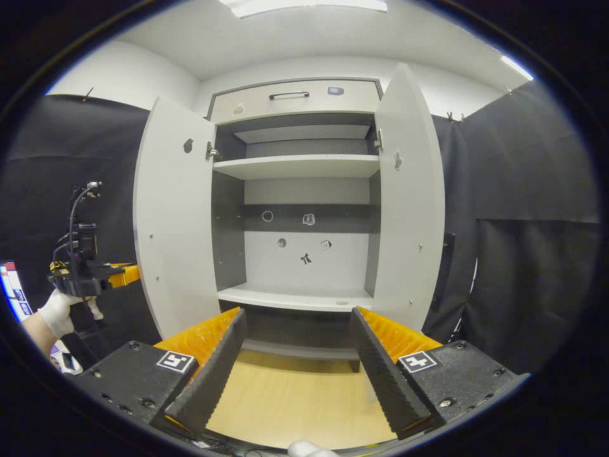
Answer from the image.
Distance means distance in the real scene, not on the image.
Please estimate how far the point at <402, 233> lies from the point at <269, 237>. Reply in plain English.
About 610 mm.
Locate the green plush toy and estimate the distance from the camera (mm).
I can't spot any green plush toy.
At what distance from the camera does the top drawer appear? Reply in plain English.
479 mm.
